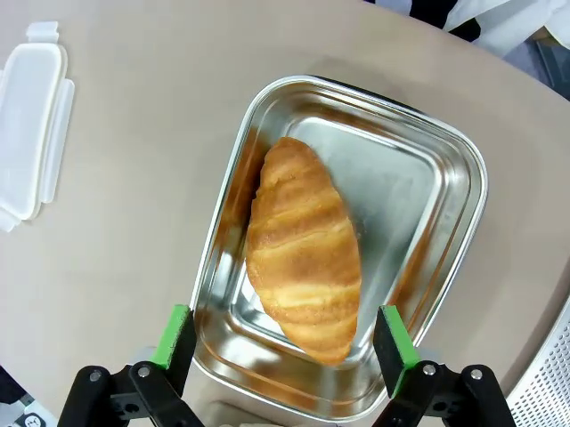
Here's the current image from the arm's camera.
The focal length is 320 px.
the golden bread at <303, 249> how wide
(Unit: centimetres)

6.5 cm

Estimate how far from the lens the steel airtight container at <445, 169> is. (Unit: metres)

0.180 m

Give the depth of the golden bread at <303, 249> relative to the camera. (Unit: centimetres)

17.0 cm

